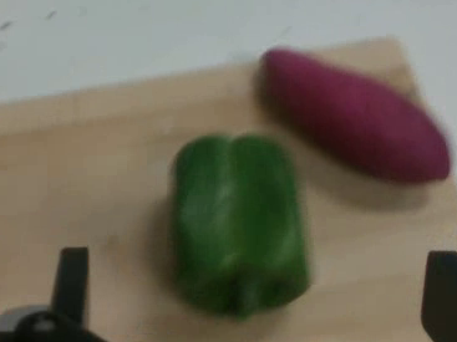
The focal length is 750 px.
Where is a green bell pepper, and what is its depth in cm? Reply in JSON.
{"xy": [235, 217], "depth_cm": 34.3}
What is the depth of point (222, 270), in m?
0.337
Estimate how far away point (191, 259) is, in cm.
33.9
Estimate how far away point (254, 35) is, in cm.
46.2
